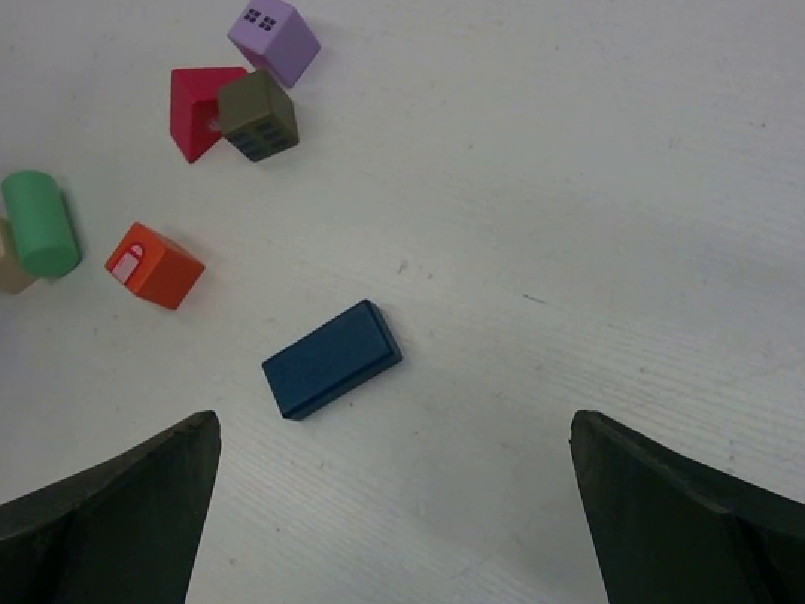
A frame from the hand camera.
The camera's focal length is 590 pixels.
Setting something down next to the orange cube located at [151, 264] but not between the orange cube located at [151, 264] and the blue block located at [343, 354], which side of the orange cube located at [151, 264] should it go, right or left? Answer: left
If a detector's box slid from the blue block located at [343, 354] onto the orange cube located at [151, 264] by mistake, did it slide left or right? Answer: left
